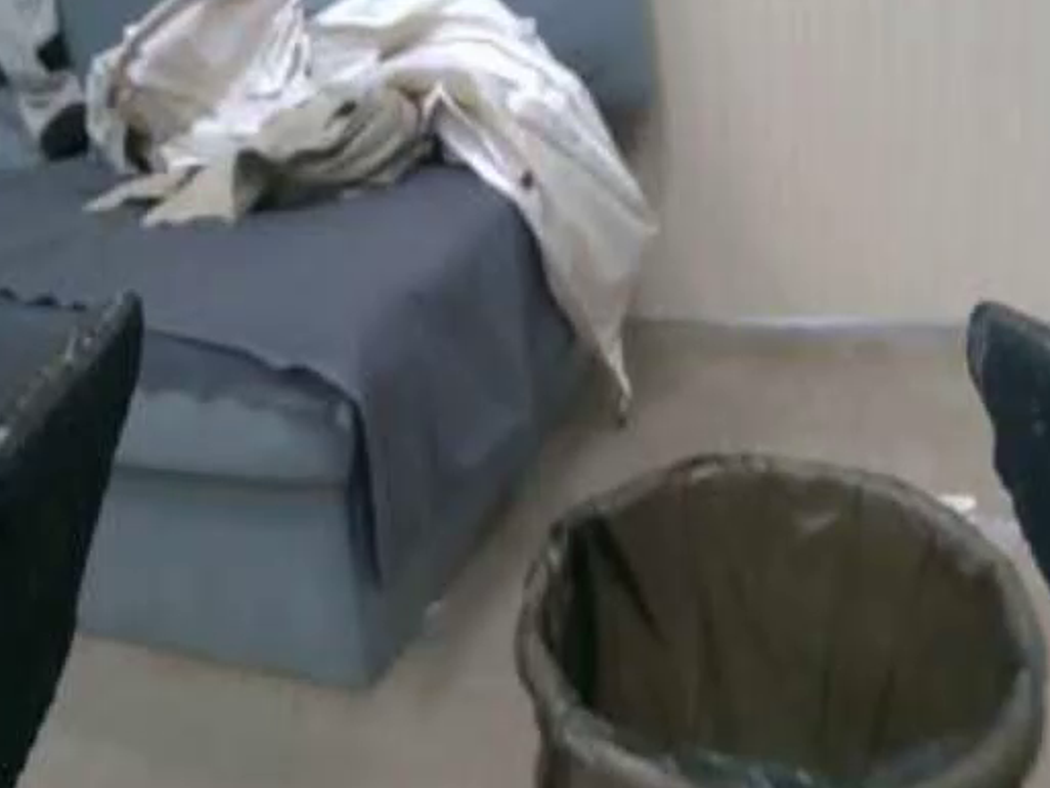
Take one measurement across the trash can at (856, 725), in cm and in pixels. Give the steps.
True size ~ 20.7 cm
Endpoints: (539, 725), (1040, 725)
Size in pixels = 1040 - 539 = 501 px
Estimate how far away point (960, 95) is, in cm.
127.2
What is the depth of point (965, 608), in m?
0.507
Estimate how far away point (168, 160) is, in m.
1.308
